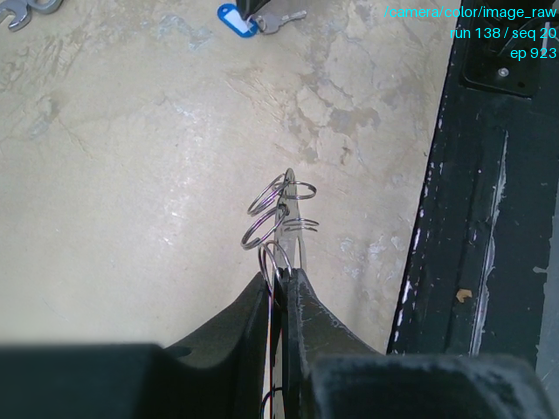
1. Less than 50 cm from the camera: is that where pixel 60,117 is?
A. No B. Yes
B
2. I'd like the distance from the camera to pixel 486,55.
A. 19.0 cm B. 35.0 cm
B
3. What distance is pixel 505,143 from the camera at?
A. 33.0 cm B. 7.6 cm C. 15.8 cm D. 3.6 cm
A
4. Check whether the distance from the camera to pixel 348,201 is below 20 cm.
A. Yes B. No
B
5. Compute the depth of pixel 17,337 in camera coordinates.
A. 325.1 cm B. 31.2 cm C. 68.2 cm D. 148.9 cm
B
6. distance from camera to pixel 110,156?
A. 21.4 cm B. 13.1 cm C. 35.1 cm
C
